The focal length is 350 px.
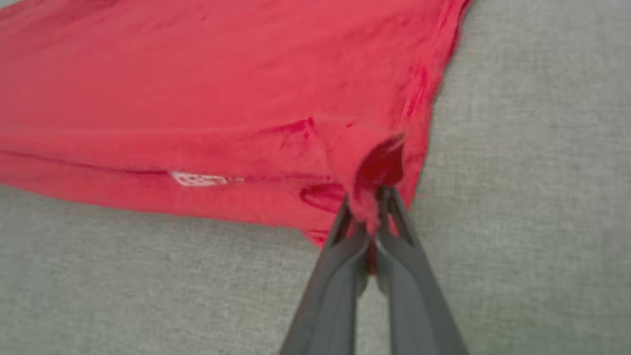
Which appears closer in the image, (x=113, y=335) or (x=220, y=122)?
(x=113, y=335)

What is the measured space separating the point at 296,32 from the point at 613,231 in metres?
0.20

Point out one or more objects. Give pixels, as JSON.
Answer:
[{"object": "garment", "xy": [379, 165]}]

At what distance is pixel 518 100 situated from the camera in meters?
0.15

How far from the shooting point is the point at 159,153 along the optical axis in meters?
0.18

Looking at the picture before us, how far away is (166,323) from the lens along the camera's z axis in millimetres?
150

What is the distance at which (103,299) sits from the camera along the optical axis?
0.16 meters

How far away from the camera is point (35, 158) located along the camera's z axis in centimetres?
21.4

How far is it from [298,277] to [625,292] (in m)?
0.12

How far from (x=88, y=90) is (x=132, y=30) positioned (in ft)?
0.21

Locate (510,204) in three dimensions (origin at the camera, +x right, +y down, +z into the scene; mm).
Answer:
(79, 11, 131)

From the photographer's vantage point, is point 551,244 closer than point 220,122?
Yes

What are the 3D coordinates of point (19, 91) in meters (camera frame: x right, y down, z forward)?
(-0.201, -0.059, 0.260)

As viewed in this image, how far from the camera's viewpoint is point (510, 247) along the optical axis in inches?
4.89

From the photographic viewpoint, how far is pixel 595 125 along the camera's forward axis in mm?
138

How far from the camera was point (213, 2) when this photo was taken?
270mm

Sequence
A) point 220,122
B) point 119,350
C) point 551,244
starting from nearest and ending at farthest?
point 551,244, point 119,350, point 220,122
